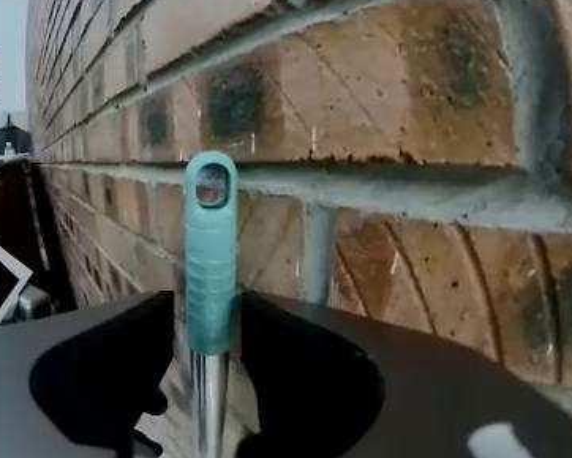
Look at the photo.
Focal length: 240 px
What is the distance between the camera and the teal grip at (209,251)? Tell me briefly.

10.8 cm, roughly.

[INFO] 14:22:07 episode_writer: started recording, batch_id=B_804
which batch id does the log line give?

The batch id in the log is B_804.

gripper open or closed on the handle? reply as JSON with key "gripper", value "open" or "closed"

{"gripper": "closed"}

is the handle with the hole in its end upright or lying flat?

Upright, hole end up

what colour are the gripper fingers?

The gripper fingers are black.

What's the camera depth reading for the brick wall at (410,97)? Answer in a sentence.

It's 6.1 cm away.

